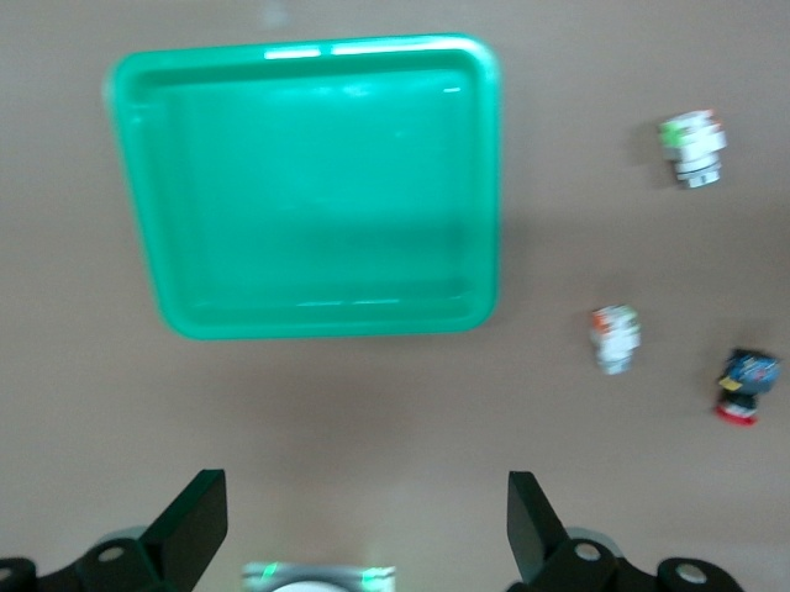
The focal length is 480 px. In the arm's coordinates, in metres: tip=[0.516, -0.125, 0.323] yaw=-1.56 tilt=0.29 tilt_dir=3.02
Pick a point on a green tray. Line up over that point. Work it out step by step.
Green tray: pixel (316, 51)
Going straight down, the gripper lands at: (400, 240)
Gap right in the image ~ -0.067 m
Gap up in the image ~ 0.168 m
Image right, in the arm's axes = (cos(yaw), sin(yaw)) = (cos(-1.56), sin(-1.56)) = (0.011, -1.000)
Image up, in the arm's axes = (-sin(yaw), cos(yaw)) = (1.000, 0.011)
Move = gap right * image right + gap up * image up = -0.067 * (0.011, -1.000) + 0.168 * (1.000, 0.011) = (0.167, 0.069) m
Target = tip + move = (0.516, -0.125) + (0.167, 0.069) = (0.683, -0.056) m
Distance to move = sqrt(0.167**2 + 0.069**2) = 0.181 m
Lined up before the move (within 0.02 m)? 0.181 >= 0.02, so no
